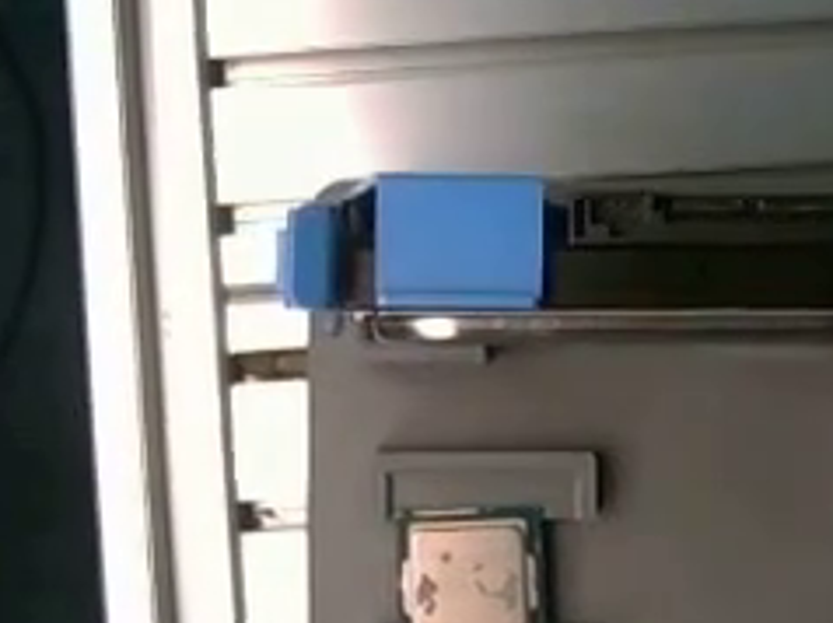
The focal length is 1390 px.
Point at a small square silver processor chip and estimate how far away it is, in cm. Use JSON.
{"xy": [467, 568], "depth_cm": 35.1}
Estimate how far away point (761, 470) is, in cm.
36.7
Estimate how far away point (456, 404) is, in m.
0.364
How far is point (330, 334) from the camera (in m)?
0.366
